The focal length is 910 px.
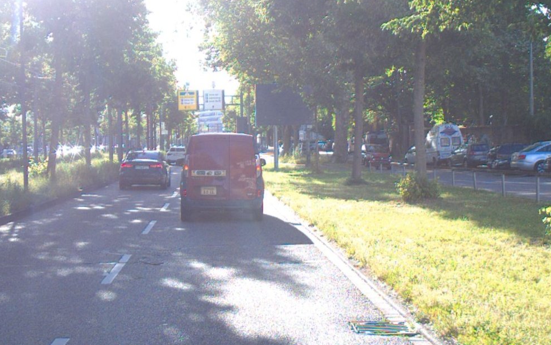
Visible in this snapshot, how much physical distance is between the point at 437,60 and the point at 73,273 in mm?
15932

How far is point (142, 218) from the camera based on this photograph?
19.6m

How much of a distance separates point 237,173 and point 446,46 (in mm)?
7623

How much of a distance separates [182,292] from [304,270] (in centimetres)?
233

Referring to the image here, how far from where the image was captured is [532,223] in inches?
596

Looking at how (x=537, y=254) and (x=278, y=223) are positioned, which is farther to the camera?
(x=278, y=223)

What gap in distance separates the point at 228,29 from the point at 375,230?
41555mm

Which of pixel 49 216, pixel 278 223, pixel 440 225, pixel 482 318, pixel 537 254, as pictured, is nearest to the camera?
pixel 482 318

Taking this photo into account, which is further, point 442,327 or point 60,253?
point 60,253

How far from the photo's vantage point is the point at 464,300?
27.9ft

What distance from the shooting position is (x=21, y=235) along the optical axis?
1586 centimetres

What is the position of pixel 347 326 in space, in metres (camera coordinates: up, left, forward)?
(-1.30, -0.64, 8.14)

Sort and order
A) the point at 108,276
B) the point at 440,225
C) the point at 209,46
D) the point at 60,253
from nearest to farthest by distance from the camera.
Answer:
1. the point at 108,276
2. the point at 60,253
3. the point at 440,225
4. the point at 209,46

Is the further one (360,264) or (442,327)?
(360,264)

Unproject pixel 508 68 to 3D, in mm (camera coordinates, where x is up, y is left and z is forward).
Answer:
(7001, -16330, 64427)

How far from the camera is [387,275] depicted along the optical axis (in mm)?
10510

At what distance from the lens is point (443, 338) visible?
7449mm

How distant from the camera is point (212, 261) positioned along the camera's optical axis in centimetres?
1234

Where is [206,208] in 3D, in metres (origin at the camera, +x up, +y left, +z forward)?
(-0.67, 1.37, 17.95)

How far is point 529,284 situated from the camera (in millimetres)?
9339

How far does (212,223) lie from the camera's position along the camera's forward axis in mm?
18112

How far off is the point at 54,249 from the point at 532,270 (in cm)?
710

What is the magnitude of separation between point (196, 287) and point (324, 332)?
8.49 ft
